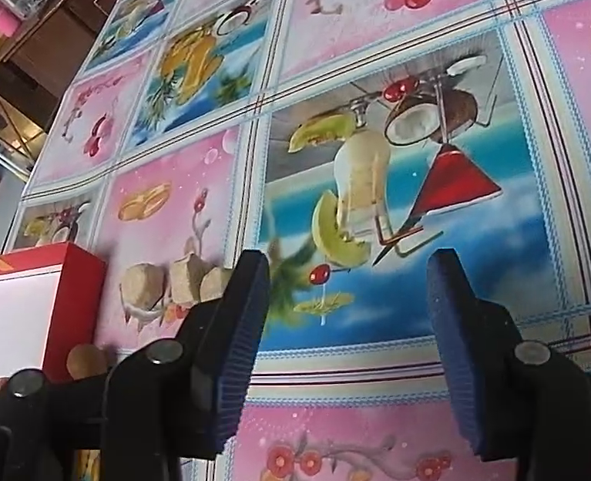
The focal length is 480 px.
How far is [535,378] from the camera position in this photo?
0.072 meters

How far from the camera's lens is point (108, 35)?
494mm

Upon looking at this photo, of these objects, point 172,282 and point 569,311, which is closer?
point 569,311

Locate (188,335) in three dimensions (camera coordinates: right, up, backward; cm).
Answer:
(-2.1, -1.9, -9.2)

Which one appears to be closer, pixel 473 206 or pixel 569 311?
pixel 569 311

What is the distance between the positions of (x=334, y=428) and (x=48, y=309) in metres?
0.232

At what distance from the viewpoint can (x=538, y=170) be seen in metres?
0.150

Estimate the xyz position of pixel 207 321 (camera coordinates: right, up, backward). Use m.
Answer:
(-0.018, -0.017, -0.097)

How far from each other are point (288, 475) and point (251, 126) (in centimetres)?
17.9

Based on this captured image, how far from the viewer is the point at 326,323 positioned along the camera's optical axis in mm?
179

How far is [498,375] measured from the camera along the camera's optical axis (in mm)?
76

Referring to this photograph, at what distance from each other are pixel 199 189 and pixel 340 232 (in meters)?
0.102

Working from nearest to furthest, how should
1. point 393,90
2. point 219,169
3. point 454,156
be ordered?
point 454,156
point 393,90
point 219,169

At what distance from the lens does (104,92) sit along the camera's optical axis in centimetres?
42.2

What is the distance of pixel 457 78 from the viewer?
0.186 metres

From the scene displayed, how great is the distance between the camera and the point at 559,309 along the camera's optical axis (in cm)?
13.0

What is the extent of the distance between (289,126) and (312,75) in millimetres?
34

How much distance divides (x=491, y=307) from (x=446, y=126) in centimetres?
10.8

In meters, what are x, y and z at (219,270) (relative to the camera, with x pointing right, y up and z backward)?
(-0.033, -0.013, -0.205)

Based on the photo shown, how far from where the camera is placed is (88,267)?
27.4 cm

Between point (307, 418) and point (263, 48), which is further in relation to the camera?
point (263, 48)

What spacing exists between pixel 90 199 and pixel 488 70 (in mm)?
296

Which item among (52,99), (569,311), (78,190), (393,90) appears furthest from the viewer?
(52,99)
